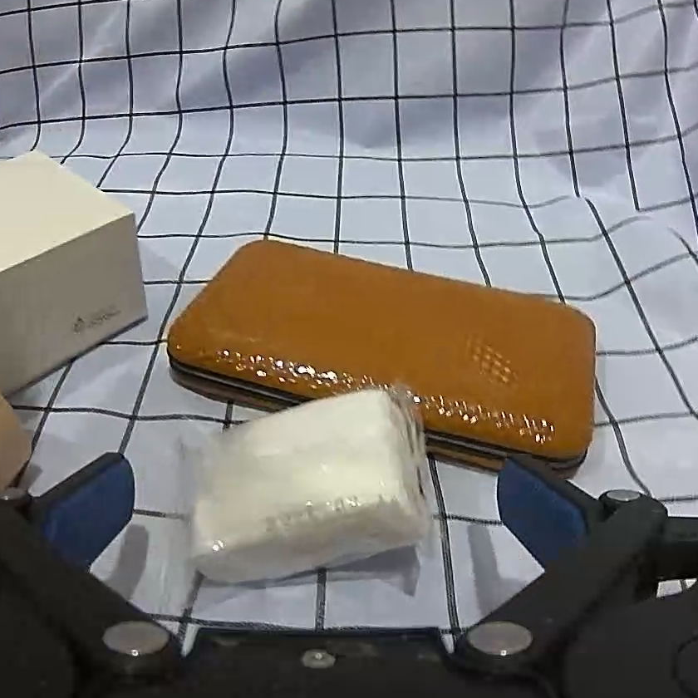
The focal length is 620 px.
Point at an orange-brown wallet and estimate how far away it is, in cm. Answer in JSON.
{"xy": [289, 322], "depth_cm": 22.6}
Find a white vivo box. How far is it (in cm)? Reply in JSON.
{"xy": [54, 282], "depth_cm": 21.5}
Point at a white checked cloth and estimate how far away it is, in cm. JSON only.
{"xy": [621, 41], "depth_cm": 31.5}
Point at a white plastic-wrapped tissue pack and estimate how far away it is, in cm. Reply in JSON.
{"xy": [317, 484], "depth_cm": 12.3}
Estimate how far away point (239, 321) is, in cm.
22.6
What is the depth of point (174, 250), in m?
0.30
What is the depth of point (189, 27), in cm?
36.0
